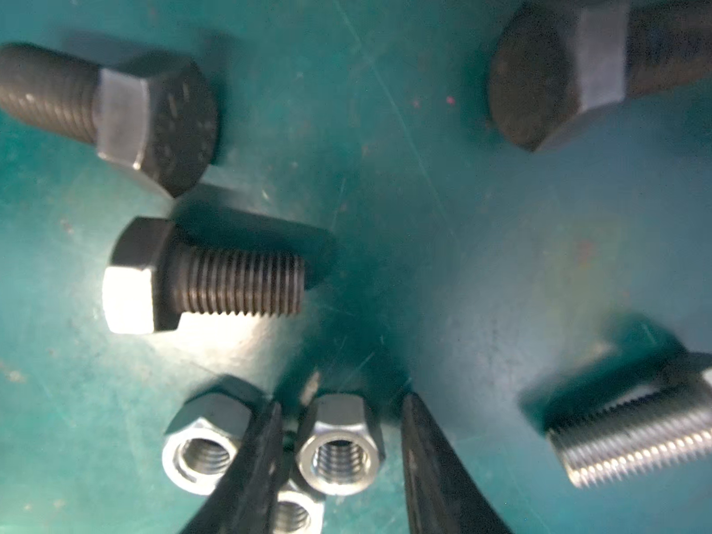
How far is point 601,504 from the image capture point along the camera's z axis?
0.116 metres

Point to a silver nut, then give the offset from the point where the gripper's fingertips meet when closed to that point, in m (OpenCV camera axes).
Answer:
(339,455), offset (-0.002, 0.005, -0.004)

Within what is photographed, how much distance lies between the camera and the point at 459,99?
0.074 m

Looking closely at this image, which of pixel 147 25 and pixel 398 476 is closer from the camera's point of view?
pixel 147 25

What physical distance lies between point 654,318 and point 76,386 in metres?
0.174

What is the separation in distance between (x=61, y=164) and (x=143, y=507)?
0.352 ft

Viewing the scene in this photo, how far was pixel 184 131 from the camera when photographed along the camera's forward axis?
57 millimetres

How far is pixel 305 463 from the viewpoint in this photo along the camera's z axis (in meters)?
0.084

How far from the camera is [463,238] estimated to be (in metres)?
0.083

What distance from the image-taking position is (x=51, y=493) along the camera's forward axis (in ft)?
0.315

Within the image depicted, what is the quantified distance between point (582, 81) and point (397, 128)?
35 millimetres

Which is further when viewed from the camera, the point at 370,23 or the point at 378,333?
the point at 378,333

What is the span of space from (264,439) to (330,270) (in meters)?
0.044

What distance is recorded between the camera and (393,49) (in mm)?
69

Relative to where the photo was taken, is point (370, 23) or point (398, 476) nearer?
point (370, 23)

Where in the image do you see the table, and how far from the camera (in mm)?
(459, 277), 86 mm

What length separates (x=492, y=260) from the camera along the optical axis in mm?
86

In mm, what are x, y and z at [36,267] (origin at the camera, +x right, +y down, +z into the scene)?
(-88, 0, 75)

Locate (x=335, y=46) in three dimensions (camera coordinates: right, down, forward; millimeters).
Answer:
(-5, -48, 68)
